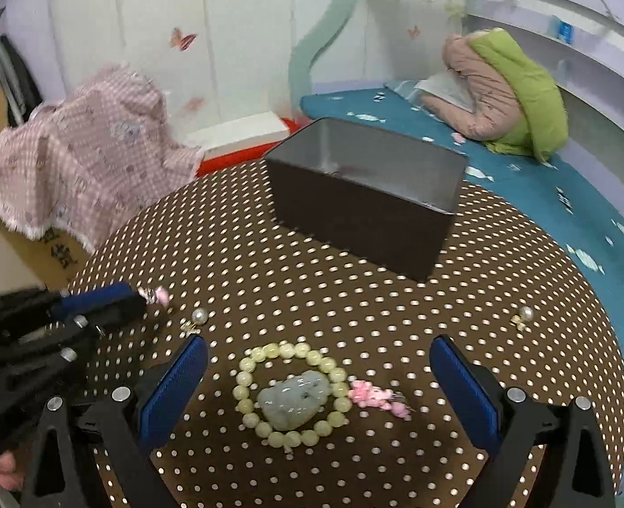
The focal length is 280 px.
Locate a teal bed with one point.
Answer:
[586,218]

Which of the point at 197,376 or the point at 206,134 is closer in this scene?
the point at 197,376

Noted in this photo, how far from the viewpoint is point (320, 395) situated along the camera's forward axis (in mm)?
143

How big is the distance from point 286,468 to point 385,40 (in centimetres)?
169.6

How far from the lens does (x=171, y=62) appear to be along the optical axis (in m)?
0.917

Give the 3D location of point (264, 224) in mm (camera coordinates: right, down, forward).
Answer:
(-43, -26, 247)

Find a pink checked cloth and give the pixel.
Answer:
[86, 155]

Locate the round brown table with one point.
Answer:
[318, 290]

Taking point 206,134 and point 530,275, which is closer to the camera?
point 530,275

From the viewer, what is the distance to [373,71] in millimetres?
1274

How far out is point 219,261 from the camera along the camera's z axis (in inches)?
8.72

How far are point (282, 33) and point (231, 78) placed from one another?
0.333 meters

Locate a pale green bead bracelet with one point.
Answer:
(286,350)

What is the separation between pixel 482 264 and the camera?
20.6 cm

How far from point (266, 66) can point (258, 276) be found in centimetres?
130.3

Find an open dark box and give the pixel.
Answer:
[363,191]

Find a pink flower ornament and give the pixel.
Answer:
(376, 395)

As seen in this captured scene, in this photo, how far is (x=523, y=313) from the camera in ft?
0.538

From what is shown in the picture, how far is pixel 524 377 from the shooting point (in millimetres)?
137

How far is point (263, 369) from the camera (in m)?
0.161

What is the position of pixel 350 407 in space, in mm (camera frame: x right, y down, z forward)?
(22, 88, 140)

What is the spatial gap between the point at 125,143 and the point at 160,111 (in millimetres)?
212
